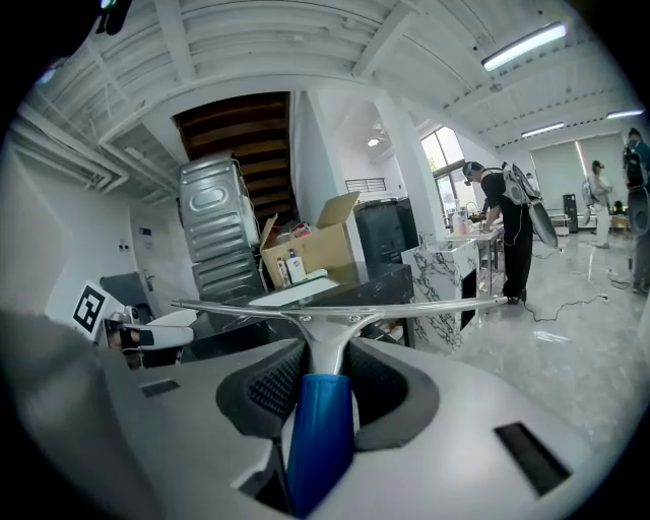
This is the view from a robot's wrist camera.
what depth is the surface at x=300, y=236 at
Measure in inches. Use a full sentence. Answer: From the viewpoint of this photo, the surface at x=300, y=236 is 40.5 in away.
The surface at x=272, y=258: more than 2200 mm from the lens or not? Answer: nope
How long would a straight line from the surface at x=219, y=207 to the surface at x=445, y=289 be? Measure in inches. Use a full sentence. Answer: The actual distance between the surface at x=219, y=207 and the surface at x=445, y=289 is close to 69.9 in.
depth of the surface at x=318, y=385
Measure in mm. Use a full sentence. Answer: Measured from the camera, the surface at x=318, y=385 is 78 mm away.
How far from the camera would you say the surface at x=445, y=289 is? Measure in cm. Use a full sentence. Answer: The surface at x=445, y=289 lies at roughly 91.3 cm from the camera.
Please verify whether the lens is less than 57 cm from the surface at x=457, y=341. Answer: nope
